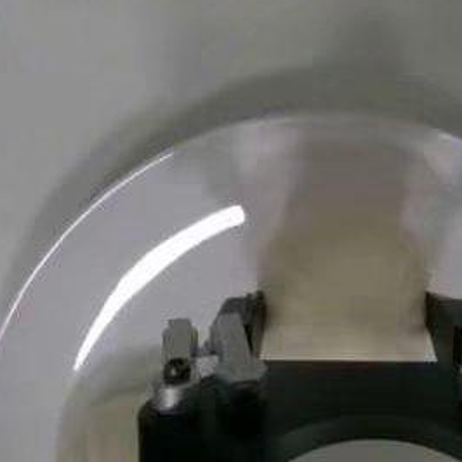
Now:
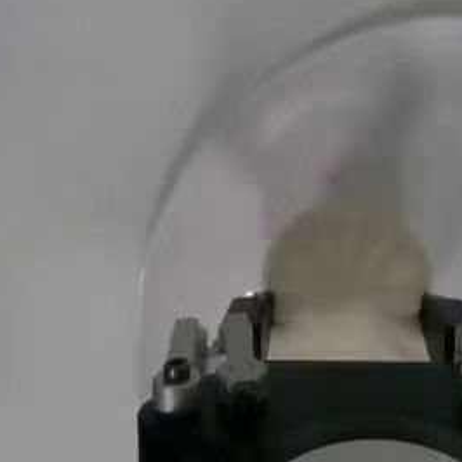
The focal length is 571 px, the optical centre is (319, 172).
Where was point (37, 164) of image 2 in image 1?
out of view
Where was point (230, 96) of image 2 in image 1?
[42, 236]
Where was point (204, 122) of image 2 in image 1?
[20, 270]
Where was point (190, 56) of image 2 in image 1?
out of view
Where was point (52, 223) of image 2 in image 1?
out of view
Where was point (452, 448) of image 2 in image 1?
on the gripper
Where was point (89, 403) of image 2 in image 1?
out of view
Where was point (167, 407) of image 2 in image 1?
on the gripper
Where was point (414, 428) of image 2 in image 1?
on the gripper
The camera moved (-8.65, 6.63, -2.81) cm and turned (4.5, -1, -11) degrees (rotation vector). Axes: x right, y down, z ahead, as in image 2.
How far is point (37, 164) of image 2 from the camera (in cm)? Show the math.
In image 1: out of view, so can't triangulate
Estimated depth: about 29.4 cm
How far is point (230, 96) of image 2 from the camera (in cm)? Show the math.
In image 1: (42, 236)
Lens distortion: small
Without the rotation = (42, 236) rotated by (-4.5, 1, 11) degrees = (41, 227)
Shift in x = 41 - 230 = -189 px
Pixels from centre = 41 - 319 = -278 px
Depth = (focal length * move right - pixels from centre * move ahead) / shift = (571 * (-8.65) - (-278) * (-2.81)) / (-189) = (-4939.15 - 781.18) / (-189) = -5720.33 / (-189) = 30.3 cm
